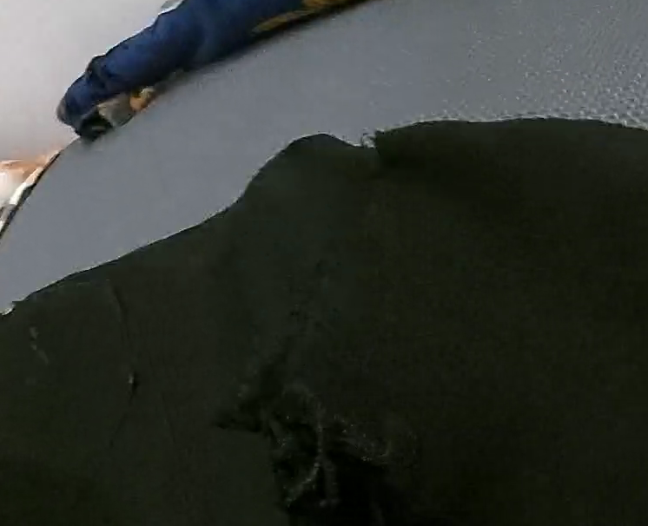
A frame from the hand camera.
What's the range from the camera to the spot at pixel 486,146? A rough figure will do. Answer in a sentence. In this image, the depth of the spot at pixel 486,146 is roughly 7 in.
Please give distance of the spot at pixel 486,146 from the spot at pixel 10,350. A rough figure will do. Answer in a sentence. A straight line from the spot at pixel 486,146 to the spot at pixel 10,350 would be 10 in long.
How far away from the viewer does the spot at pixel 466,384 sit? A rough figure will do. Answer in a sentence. The scene depth at the spot at pixel 466,384 is 5 in.
